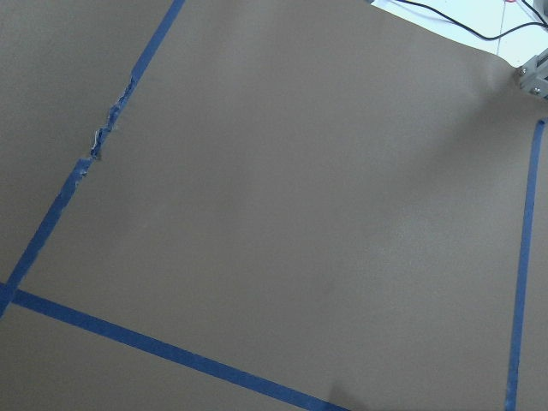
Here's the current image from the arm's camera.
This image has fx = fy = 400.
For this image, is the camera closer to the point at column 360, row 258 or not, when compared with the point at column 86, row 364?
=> nope
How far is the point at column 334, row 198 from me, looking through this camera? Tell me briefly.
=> Estimated at 35.6 cm.
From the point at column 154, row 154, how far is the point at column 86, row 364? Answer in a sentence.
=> The distance is about 16.8 cm.
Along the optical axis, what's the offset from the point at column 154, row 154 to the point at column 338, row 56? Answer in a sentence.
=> The gap is 7.2 cm.
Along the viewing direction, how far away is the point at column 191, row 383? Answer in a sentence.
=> It's roughly 28.7 cm from the lens.
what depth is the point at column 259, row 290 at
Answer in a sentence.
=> Its depth is about 31.7 cm.
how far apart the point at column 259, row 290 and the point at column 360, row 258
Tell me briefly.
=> Looks like 9.2 cm.
